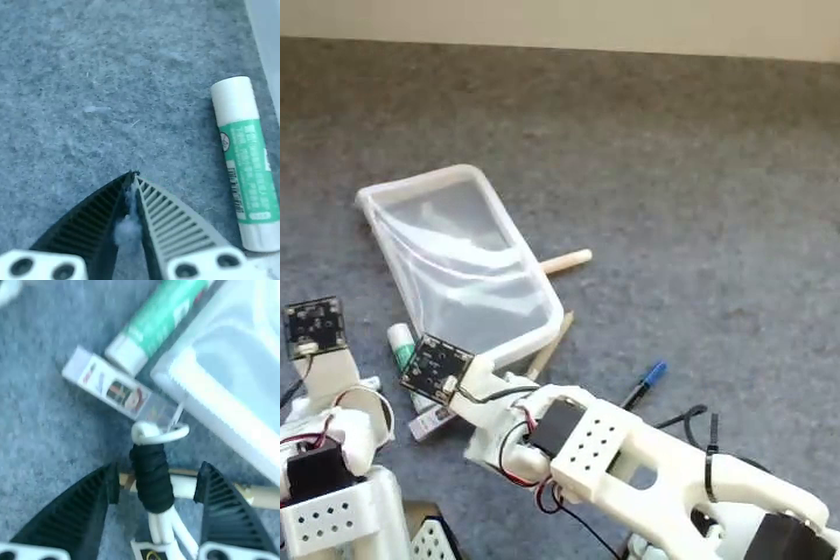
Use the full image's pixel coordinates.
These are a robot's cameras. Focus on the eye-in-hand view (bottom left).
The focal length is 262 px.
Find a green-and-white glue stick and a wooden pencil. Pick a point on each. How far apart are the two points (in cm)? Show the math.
Green-and-white glue stick: pixel (159, 321), depth ≈ 13.6 cm
Wooden pencil: pixel (270, 498), depth ≈ 14.1 cm
Offset across the image ≈ 11.1 cm
Depth offset = 14.1 − 13.6 = 0.5 cm
Straight-line distance = √(offset across the image² + depth offset²) = √(11.1² + 0.5²) = 11.1 cm
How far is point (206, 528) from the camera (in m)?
0.09
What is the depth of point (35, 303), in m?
0.14
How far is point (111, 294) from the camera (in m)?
0.14
